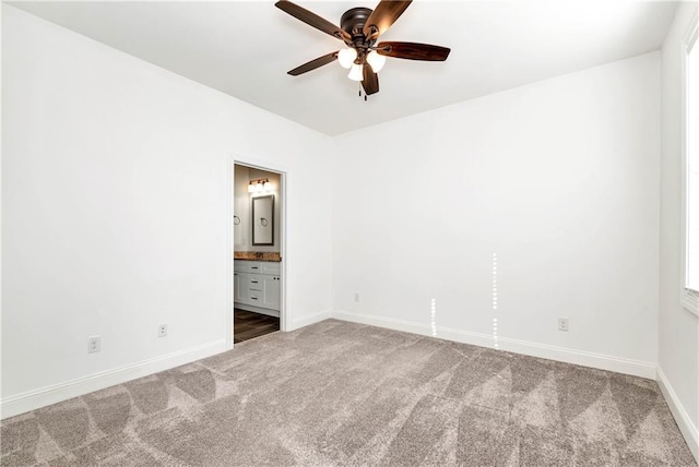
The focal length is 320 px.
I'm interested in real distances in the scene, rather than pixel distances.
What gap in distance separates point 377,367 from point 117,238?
2.47 m

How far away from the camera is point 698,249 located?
6.32 ft

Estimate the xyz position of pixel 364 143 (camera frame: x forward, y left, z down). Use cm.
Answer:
(448, -20, -125)

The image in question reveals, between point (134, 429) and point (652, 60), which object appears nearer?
point (134, 429)

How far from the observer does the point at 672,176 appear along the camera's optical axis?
2291 mm

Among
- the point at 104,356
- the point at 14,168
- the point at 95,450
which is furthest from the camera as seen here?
the point at 104,356

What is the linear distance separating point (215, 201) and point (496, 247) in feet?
9.80

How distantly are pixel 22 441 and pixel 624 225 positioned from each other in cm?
455

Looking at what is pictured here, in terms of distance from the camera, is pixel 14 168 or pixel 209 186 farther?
pixel 209 186

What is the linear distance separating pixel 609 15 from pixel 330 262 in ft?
12.6

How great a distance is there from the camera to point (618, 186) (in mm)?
2803

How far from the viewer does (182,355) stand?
303 cm

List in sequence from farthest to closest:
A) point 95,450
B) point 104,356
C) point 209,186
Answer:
1. point 209,186
2. point 104,356
3. point 95,450

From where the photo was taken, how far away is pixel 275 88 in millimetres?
3314

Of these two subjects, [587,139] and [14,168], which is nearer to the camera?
[14,168]

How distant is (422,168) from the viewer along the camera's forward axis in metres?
3.95

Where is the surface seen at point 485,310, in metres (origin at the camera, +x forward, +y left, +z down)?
(3.46, -1.46, 0.83)

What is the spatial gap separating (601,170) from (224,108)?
371 centimetres

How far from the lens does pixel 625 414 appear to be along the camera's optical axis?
7.02 ft

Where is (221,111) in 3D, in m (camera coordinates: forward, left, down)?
(3.40, 1.36, -1.29)

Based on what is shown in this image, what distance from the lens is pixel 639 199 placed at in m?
2.72

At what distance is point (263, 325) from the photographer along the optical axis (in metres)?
4.36

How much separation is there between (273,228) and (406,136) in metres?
2.70
